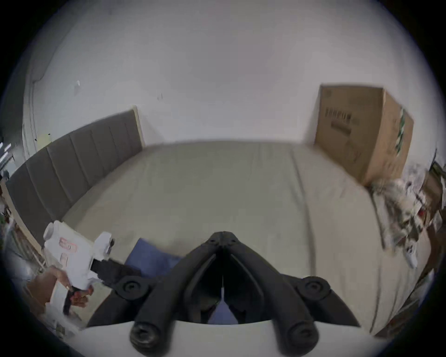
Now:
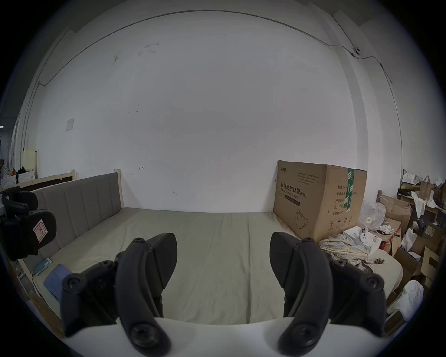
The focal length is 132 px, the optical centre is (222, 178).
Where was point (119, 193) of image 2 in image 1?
[139, 132]
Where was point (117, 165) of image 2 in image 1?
[132, 102]
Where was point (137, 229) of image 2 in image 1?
[159, 161]
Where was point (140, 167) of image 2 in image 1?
[158, 98]
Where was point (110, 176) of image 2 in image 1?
[125, 115]
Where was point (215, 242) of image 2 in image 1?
[256, 166]
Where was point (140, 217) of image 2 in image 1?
[163, 151]
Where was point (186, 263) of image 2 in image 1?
[221, 191]
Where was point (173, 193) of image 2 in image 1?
[200, 119]
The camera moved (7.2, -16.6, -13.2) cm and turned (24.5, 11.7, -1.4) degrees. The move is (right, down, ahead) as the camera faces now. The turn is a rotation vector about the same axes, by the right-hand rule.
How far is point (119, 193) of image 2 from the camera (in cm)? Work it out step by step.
Same point in image 1: (139, 132)
Lens distortion: too large to triangulate
Estimated depth ~ 101.5 cm
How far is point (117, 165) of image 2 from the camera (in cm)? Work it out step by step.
Same point in image 1: (132, 102)
Lens distortion: too large to triangulate
Estimated depth ~ 102.0 cm
